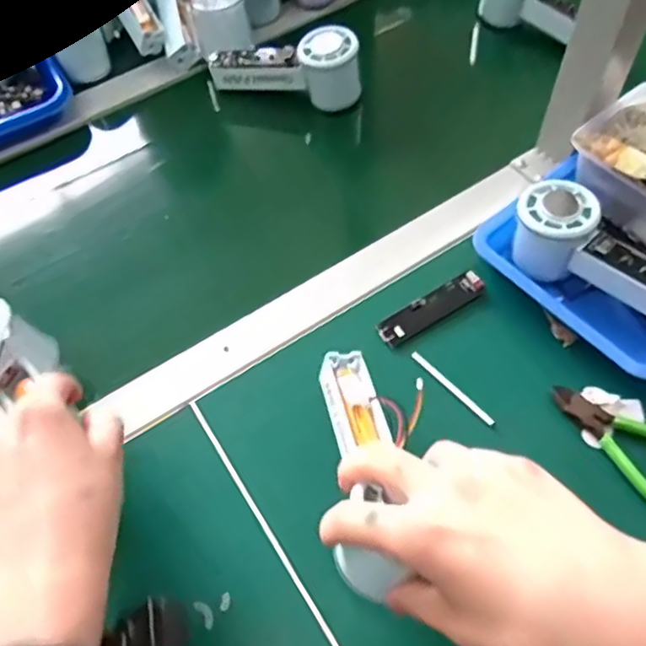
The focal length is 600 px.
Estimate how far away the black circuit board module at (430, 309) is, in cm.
46.9
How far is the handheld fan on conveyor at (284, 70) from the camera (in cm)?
59.4
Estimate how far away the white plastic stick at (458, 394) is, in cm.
43.8
